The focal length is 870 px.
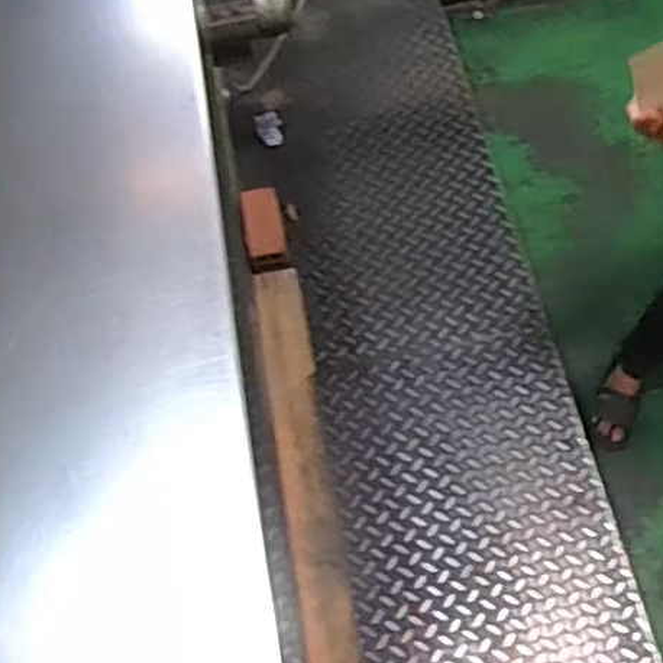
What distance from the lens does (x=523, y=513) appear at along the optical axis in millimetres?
1515

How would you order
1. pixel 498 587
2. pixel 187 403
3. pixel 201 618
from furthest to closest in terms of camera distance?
pixel 498 587 → pixel 187 403 → pixel 201 618

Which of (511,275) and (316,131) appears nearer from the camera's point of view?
(511,275)

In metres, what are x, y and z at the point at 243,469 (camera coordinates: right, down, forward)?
(-0.081, 0.130, 0.830)

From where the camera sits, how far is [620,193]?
2215 millimetres

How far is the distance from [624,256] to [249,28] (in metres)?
1.166

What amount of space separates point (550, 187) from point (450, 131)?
435 millimetres

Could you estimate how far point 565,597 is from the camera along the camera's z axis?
1.446 metres

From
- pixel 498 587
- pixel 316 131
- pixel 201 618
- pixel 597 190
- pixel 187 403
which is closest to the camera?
pixel 201 618

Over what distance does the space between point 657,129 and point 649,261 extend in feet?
3.842

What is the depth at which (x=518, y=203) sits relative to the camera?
2.221 m

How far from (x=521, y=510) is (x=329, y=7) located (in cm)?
128.9

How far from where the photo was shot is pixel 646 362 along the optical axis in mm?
2032

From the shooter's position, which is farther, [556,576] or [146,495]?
[556,576]

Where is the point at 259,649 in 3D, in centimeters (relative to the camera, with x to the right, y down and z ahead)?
(-6.0, 27.1, 75.9)

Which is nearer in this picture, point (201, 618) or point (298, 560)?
point (201, 618)

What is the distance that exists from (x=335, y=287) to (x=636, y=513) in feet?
2.672

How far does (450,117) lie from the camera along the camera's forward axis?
191.0 centimetres

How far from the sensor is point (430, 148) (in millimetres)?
1886

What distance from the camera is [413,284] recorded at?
1.730 m

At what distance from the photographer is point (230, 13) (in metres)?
1.553

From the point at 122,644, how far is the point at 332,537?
72.7cm

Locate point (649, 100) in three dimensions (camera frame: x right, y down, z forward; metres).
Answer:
(0.392, -0.285, 1.032)
